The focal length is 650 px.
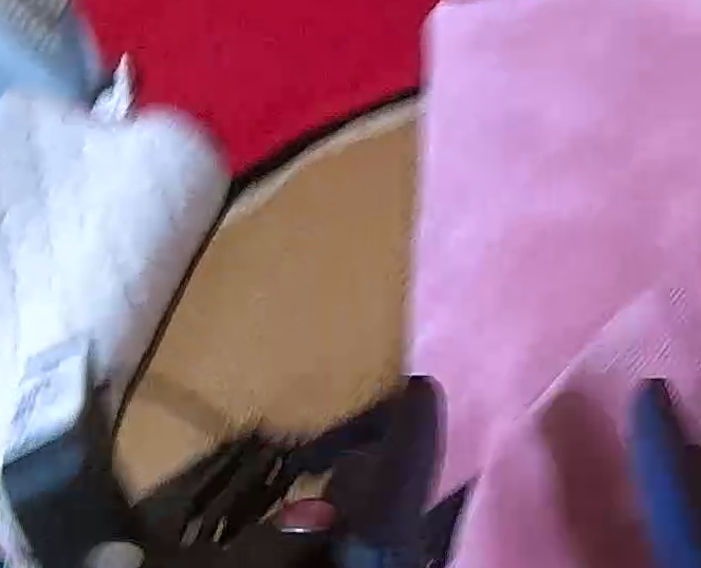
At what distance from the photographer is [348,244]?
494mm

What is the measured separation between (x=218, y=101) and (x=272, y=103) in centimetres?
10.9

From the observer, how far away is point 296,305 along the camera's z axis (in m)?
0.507

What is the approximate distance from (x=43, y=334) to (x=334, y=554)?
70.0 centimetres

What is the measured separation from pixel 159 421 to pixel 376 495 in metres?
0.541

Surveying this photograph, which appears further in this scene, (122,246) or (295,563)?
(122,246)

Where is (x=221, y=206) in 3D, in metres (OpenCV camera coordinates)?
(-0.162, -0.091, 0.795)

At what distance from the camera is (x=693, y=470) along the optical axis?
84mm

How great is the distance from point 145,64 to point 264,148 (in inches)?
11.18

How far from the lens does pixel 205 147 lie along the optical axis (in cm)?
77.4

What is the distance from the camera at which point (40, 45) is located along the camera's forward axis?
1.379m

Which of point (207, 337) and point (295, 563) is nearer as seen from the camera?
point (295, 563)

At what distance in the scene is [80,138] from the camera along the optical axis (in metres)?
0.923

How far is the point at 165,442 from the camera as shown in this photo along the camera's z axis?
0.556 meters

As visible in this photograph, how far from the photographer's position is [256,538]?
0.084 meters

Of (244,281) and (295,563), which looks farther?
(244,281)

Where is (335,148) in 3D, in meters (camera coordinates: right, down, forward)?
(-0.016, -0.126, 0.606)

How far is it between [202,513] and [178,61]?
0.723 metres

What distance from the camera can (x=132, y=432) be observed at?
2.061 feet

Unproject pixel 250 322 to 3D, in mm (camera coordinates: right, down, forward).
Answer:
(-87, 33, 552)

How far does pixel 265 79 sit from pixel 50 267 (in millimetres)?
360
